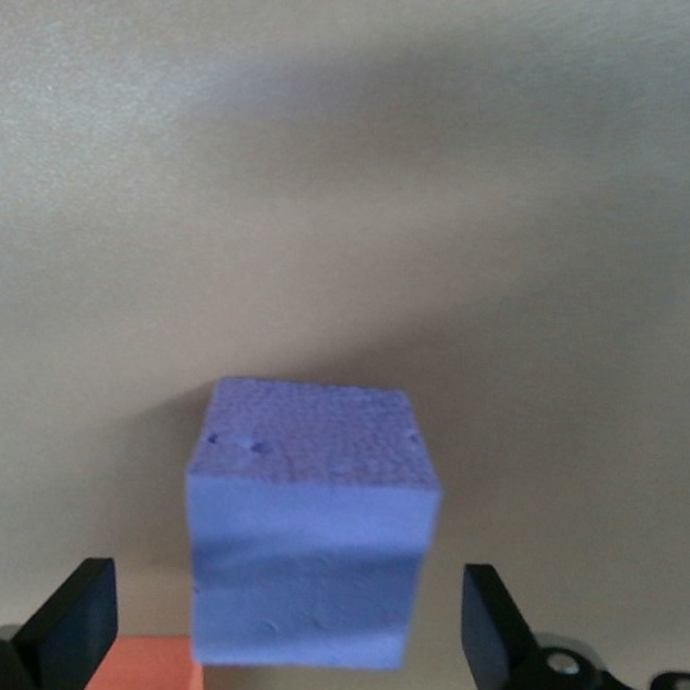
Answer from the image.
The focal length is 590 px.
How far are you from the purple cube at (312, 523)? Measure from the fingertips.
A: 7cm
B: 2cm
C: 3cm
C

